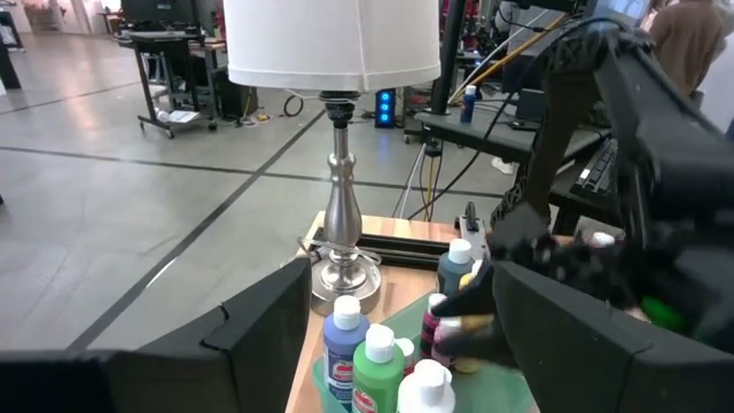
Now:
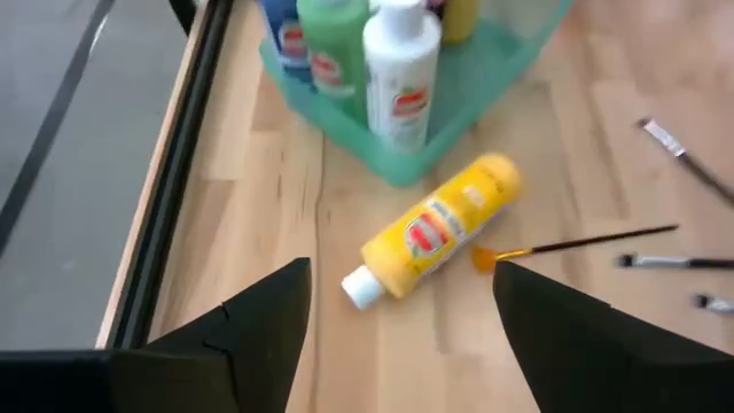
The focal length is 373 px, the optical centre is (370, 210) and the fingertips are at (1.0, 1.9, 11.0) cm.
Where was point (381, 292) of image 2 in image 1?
out of view
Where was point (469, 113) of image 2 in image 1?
out of view
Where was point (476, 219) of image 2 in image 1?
out of view
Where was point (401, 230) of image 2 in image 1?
out of view
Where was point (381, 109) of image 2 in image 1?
out of view
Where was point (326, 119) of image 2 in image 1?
out of view
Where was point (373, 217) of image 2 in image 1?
out of view
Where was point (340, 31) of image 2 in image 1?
[380, 383]
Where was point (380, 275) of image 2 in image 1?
out of view
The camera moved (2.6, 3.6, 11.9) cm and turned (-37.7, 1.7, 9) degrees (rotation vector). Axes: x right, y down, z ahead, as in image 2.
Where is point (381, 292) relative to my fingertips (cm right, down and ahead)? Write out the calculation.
In image 1: out of view, so can't triangulate
Depth ≈ 28.7 cm
Right of the camera = (x − centre x) × depth / focal length = (381 − 370) × 28.7 / 373 = 0.8 cm
Down from the camera = (y − centre y) × depth / focal length = (292 − 210) × 28.7 / 373 = 6.3 cm
Offset = (right, down, depth) − fingertips = (0.8, 6.3, 28.7) − (1.0, 1.9, 11.0) = (-0.2, 4.4, 17.7) cm
Between the fingers? no
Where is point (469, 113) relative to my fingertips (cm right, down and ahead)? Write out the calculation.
In image 1: out of view, so can't triangulate
Depth ≈ 33.5 cm
Right of the camera = (x − centre x) × depth / focal length = (469 − 370) × 33.5 / 373 = 8.9 cm
Down from the camera = (y − centre y) × depth / focal length = (113 − 210) × 33.5 / 373 = -8.7 cm
Offset = (right, down, depth) − fingertips = (8.9, -8.7, 33.5) − (1.0, 1.9, 11.0) = (7.9, -10.6, 22.5) cm
Between the fingers? no
